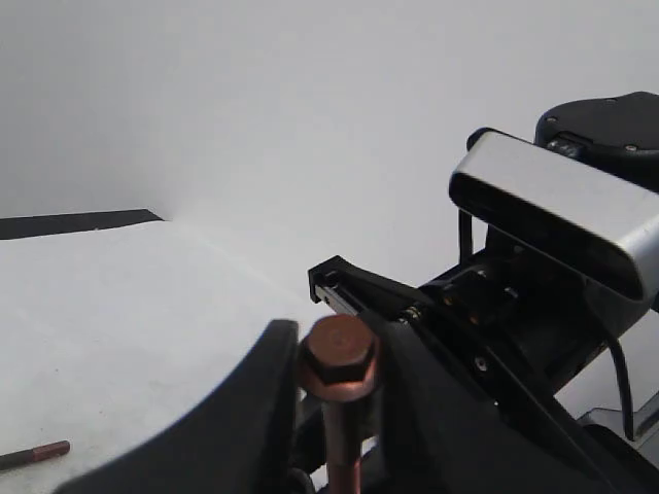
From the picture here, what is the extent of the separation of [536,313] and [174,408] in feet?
1.28

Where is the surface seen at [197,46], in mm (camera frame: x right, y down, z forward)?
(-212, -284, 814)

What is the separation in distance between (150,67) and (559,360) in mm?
828

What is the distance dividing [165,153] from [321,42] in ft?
1.11

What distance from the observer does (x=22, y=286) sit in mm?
554

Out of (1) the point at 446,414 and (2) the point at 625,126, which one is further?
(2) the point at 625,126

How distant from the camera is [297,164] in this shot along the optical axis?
790 millimetres

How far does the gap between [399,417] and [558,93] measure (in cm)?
63.9

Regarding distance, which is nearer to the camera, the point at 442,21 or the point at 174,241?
the point at 442,21

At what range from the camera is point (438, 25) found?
670 mm

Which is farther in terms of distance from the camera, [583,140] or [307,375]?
[583,140]

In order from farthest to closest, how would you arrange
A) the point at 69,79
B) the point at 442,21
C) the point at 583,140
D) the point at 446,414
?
1. the point at 69,79
2. the point at 442,21
3. the point at 583,140
4. the point at 446,414

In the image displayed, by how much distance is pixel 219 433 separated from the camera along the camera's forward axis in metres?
0.07

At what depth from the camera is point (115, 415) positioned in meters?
0.44

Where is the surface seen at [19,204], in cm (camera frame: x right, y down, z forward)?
(-61.3, -4.1, 101.2)

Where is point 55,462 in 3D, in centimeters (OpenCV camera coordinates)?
(-20.1, 17.4, 37.4)

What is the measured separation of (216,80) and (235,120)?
0.07 m

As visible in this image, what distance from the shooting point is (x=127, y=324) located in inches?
22.38

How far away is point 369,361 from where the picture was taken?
101mm

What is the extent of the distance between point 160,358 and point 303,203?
343 mm

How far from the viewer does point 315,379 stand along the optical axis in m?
0.10

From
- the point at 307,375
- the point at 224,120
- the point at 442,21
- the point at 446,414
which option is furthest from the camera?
the point at 224,120

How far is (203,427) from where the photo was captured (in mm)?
74
